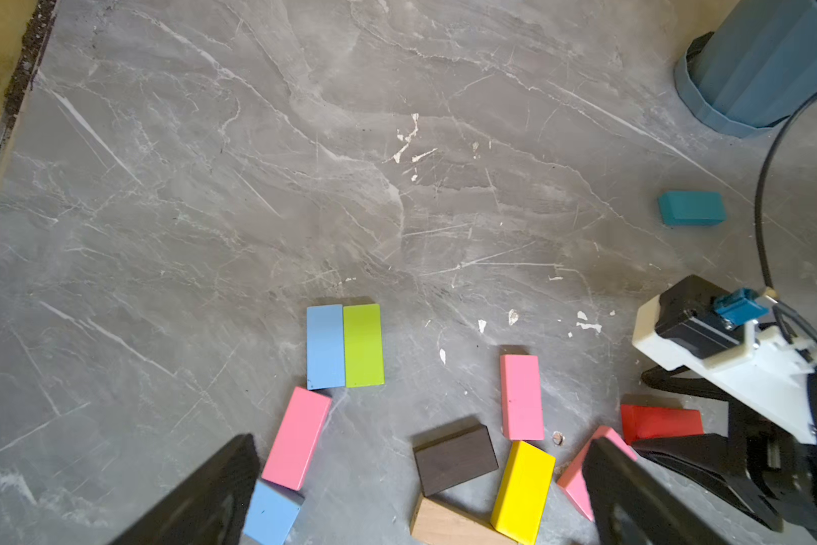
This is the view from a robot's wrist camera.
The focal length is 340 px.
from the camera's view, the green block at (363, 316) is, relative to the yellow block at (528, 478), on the left.
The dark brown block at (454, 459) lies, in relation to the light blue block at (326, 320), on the right side of it in the image.
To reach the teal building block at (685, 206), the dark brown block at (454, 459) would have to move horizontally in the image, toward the right.
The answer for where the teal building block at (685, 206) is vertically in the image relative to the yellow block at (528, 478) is up.
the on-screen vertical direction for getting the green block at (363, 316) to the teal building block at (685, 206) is up
